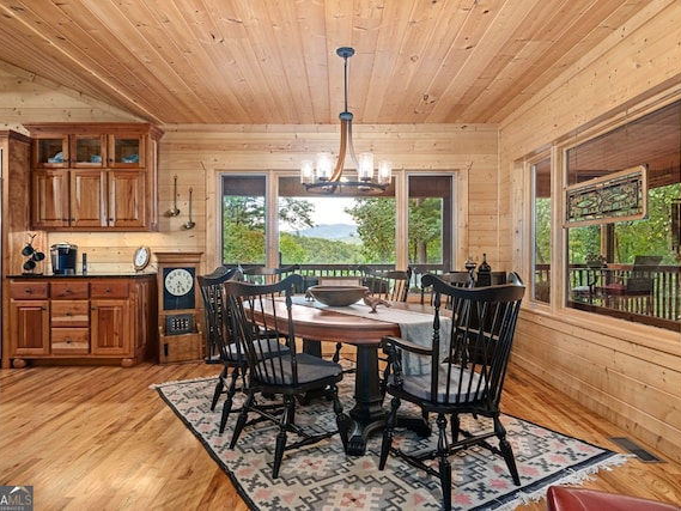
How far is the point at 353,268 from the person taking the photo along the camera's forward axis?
5442mm

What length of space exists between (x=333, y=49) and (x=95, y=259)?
3.67 meters

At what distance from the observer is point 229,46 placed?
3.33m

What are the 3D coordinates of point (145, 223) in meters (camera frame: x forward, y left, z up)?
(4.94, 2.11, 0.35)

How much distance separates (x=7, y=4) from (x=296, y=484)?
341cm

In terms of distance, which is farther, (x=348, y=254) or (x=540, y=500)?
(x=348, y=254)

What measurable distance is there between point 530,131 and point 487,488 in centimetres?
344

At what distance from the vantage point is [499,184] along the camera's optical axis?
5.27 meters

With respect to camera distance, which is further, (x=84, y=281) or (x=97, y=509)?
(x=84, y=281)

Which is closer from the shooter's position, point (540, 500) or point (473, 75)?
point (540, 500)

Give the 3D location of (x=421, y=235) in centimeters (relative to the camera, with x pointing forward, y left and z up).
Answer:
(543, -97, 24)

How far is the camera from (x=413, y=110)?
189 inches

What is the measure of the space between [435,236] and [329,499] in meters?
3.78

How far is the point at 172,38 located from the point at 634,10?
301cm

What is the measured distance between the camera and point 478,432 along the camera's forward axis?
289cm

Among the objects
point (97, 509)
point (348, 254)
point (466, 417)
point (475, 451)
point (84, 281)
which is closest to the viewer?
point (97, 509)

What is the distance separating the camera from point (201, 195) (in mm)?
5314

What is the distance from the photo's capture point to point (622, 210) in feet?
10.3

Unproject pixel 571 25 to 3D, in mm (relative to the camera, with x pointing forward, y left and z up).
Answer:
(2973, -1503, 1496)

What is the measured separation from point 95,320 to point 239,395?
1982 millimetres

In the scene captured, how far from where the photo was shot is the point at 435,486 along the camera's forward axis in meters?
2.22

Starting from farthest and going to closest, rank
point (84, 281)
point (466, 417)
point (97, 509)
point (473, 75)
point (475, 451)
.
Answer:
point (84, 281) → point (473, 75) → point (466, 417) → point (475, 451) → point (97, 509)

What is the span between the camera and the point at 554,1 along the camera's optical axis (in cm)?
267
